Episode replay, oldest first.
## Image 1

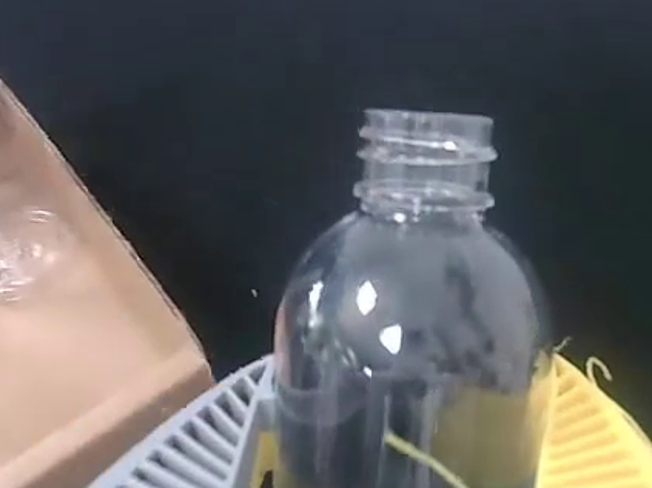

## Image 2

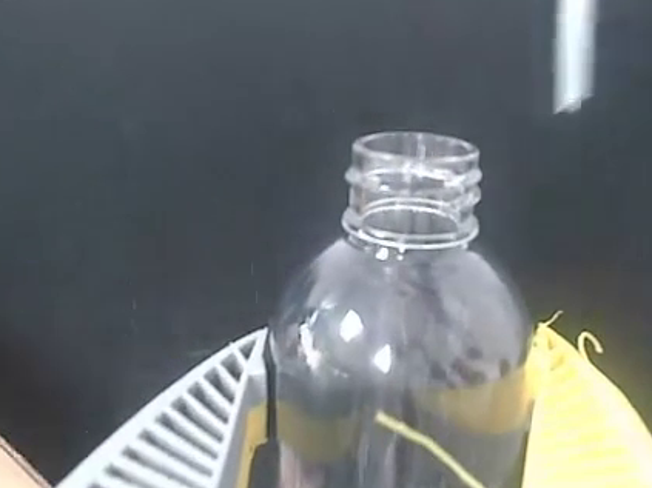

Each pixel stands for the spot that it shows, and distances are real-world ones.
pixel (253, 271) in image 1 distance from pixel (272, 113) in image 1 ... 3.5 inches
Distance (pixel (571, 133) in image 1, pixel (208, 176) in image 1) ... 6.3 inches
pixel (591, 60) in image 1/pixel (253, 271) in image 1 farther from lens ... Pixel (591, 60) in image 1
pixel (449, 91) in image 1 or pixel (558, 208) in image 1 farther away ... Pixel (449, 91) in image 1
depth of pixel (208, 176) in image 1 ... 11.9 inches
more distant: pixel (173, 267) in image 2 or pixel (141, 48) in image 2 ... Pixel (141, 48) in image 2
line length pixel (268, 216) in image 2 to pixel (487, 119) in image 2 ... 4.9 inches
